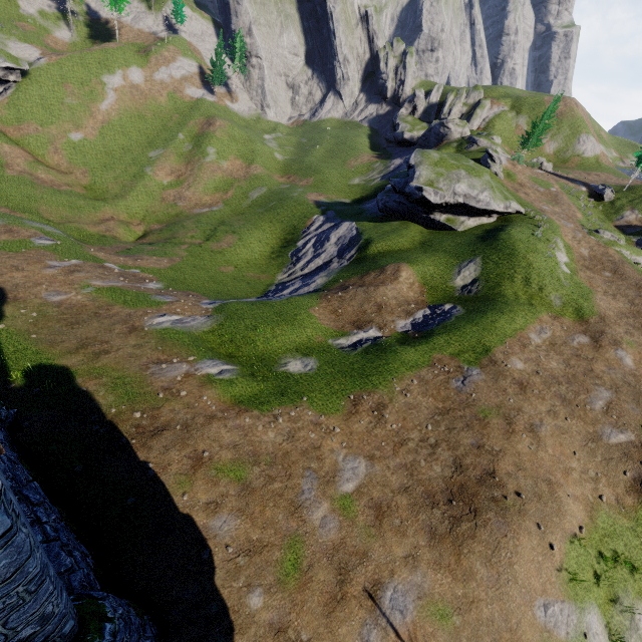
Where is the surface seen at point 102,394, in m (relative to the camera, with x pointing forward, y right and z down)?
(16.45, -11.18, 3.78)

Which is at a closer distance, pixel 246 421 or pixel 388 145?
pixel 246 421

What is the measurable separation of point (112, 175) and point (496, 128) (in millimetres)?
65780

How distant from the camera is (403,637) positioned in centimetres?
1117

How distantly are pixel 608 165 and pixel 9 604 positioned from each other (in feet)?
277

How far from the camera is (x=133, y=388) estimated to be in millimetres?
17141

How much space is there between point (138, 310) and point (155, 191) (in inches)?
1428

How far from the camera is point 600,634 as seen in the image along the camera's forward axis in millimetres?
13258

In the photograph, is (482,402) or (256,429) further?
(482,402)

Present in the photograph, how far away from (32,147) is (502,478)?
6917cm

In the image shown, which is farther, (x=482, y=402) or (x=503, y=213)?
(x=503, y=213)

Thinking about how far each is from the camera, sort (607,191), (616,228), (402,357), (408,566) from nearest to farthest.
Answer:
(408,566) < (402,357) < (616,228) < (607,191)

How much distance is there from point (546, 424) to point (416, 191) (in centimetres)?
2548

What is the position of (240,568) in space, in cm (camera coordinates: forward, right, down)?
(1150, -289, 886)

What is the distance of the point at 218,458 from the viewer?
14.5 meters

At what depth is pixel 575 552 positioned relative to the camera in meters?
13.9

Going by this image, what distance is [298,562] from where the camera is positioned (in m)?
12.1

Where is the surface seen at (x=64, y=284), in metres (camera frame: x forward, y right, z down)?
(24.55, -19.60, -2.80)

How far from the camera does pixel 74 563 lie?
894 centimetres

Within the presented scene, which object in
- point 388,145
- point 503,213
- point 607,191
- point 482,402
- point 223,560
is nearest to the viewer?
point 223,560

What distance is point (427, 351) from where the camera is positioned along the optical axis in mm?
22141

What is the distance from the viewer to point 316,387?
1966 cm

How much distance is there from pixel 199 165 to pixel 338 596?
198 feet
